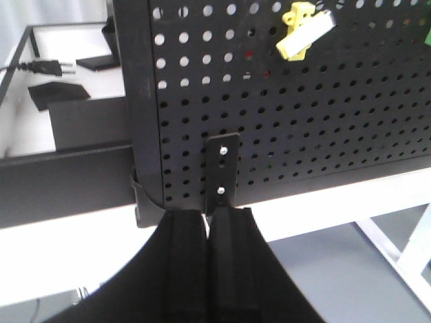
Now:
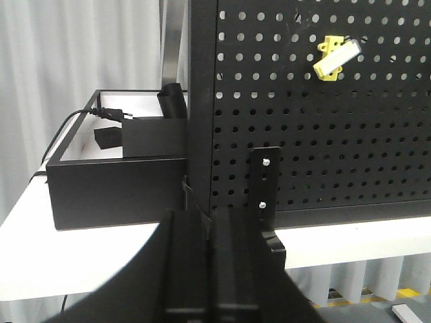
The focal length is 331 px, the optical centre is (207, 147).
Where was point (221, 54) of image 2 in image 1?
[160, 36]
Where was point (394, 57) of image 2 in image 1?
[372, 24]
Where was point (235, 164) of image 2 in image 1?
[188, 155]
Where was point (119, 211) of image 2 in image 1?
[64, 205]
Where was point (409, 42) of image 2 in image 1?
[393, 3]
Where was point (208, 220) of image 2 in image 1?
[163, 213]
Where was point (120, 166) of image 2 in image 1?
[56, 162]
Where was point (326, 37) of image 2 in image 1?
[293, 5]
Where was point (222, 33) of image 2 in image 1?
[158, 9]
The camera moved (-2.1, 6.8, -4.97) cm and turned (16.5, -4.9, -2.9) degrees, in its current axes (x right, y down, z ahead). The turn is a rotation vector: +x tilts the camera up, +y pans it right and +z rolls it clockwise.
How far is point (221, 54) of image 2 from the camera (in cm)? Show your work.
In image 1: (160, 36)
Lens distortion: small
Corrected for the turn = (160, 36) rotated by (-16.5, 4.9, 2.9) degrees = (193, 134)
Parallax in y = 134 − 54 = 80 px
Pixels from centre = 134 − 147 = -13 px
Depth = (focal length × move down − pixels from centre × move ahead) / parallax = (331 × 6.8 − (-13) × (-4.97)) / 80 = (2250.8 − 64.61) / 80 = 2186.19 / 80 = 27.3 cm
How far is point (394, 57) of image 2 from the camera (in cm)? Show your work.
In image 1: (372, 24)
Lens distortion: small
Corrected for the turn = (372, 24) rotated by (-16.5, 4.9, 2.9) degrees = (402, 130)
Parallax in y = 130 − 57 = 73 px
Pixels from centre = 130 − 147 = -17 px
Depth = (focal length × move down − pixels from centre × move ahead) / parallax = (331 × 6.8 − (-17) × (-4.97)) / 73 = (2250.8 − 84.49) / 73 = 2166.31 / 73 = 29.7 cm
